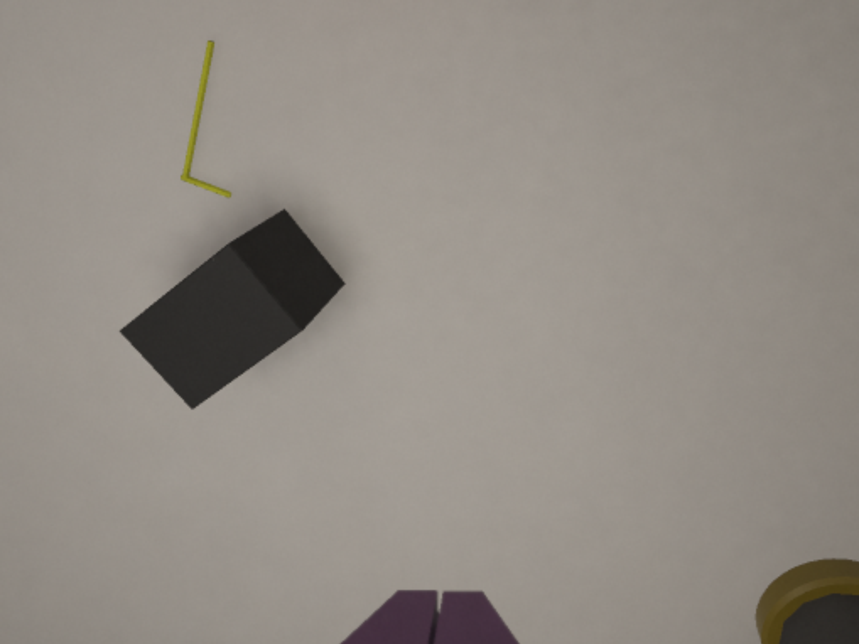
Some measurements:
With respect to the gripper tips, the lateral displacement of the hex key at pixel x=196, y=127 is 15.1 cm to the left.
In the photo, the box at pixel x=235, y=309 is found to the left of the gripper.
To be in line with the spot at pixel x=834, y=329, the fingertips should slide 19.1 cm to the right.
The Euclidean distance from the gripper fingertips to the spot at pixel x=443, y=484 is 37.5 cm.
The range from the camera to the hex key at pixel x=196, y=127 is 40.2 cm.
